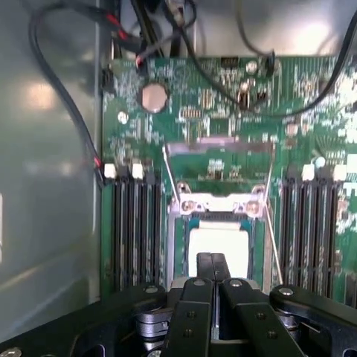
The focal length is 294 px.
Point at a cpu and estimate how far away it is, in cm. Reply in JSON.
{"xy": [220, 237], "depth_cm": 21.0}
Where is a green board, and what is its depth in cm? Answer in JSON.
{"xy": [301, 152], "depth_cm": 20.8}
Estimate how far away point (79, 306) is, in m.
0.209
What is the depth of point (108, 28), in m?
0.174
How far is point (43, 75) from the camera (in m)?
0.154
